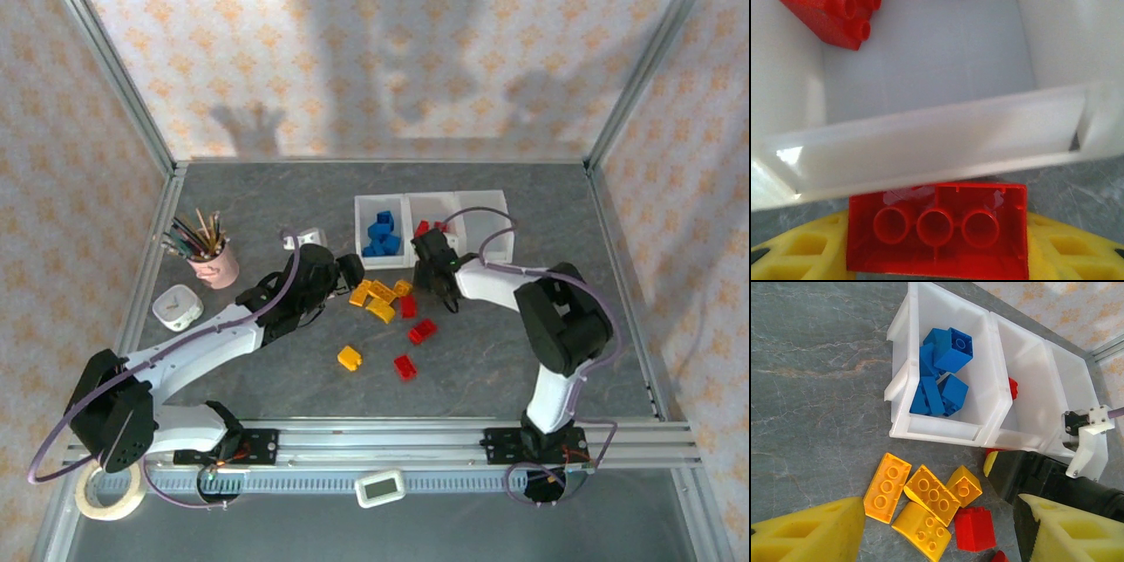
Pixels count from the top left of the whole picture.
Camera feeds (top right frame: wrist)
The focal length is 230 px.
> please estimate depth for the point at [978, 121]
Tell me briefly.
Roughly 62 mm.
> Estimate the true distance between the red brick seen at [938, 224] and the point at [779, 104]. Answer in a sentence.
I'd say 70 mm.
> Range to the red brick seen at [938, 224]? Tell me briefly.
About 83 mm from the camera.
> Check whether the distance from the camera to the point at [927, 231] is below 30 mm. Answer yes or no.
no
> Estimate the distance that separates the point at [1021, 87] and the point at [978, 121]. Answer in a sentence.
That's roughly 55 mm.
> What distance separates the point at [903, 202] from the camera? Tell me briefly.
Close to 84 mm.
